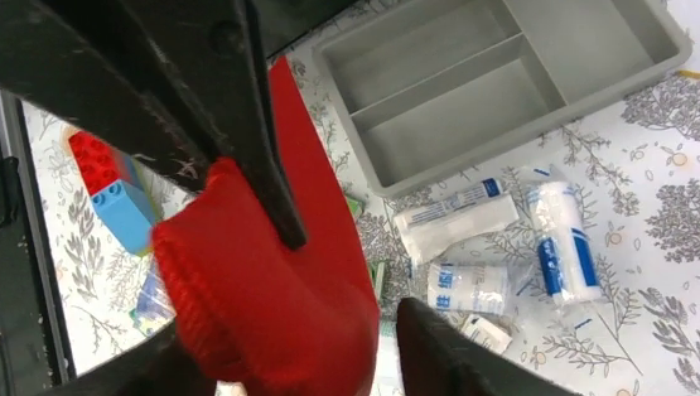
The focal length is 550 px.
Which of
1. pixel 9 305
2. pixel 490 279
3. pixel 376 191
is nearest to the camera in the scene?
pixel 490 279

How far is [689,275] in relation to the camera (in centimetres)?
38.0

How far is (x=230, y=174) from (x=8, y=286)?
462 mm

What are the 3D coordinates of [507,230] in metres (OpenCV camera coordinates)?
(0.115, 0.024, 0.411)

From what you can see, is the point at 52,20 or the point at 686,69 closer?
the point at 52,20

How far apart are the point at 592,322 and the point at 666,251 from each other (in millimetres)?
70

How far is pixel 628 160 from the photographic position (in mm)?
410

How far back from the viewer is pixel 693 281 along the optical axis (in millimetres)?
378

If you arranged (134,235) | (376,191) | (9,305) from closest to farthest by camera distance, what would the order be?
(376,191) < (134,235) < (9,305)

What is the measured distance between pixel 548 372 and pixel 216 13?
0.351 metres

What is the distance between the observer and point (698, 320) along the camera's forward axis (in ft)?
1.213

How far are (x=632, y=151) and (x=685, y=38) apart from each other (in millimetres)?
80

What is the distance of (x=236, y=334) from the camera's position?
0.096 metres

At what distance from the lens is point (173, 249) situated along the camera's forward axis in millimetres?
92

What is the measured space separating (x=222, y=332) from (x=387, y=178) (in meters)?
0.351

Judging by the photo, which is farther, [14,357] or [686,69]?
[14,357]

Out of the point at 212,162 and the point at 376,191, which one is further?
the point at 376,191

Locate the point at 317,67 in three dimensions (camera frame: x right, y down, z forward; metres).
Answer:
(-0.027, -0.105, 0.449)

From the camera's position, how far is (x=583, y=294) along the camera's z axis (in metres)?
0.361

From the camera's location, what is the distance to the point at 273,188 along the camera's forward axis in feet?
0.485

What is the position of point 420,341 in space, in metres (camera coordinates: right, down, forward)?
(0.016, 0.032, 0.120)

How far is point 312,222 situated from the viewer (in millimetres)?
177

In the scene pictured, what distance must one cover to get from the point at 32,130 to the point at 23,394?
0.259 meters
